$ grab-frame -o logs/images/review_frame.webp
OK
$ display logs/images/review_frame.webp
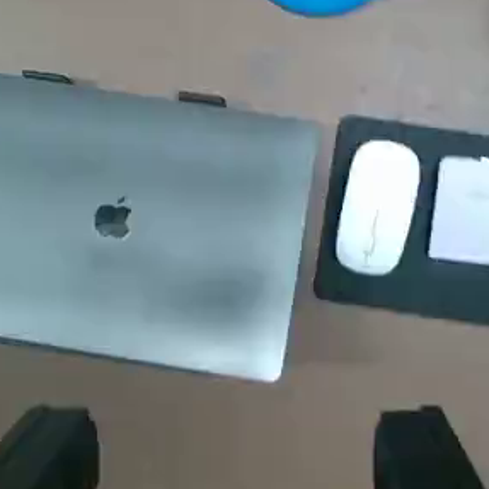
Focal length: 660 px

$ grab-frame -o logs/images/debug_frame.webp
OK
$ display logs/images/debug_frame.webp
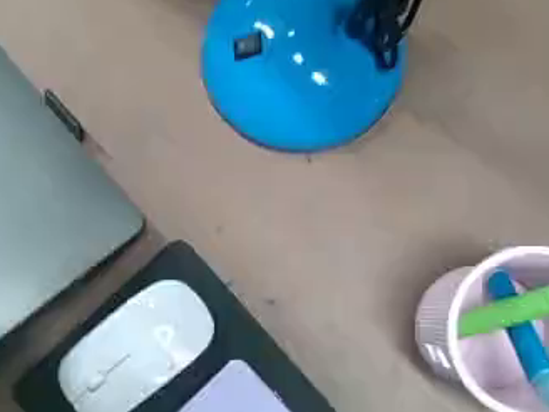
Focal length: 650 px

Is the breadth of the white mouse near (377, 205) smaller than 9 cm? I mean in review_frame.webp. Yes.
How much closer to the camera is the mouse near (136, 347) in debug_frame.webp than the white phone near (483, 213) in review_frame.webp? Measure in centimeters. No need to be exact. 14
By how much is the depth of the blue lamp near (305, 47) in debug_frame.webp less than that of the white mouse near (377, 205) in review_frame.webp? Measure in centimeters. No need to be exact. 10
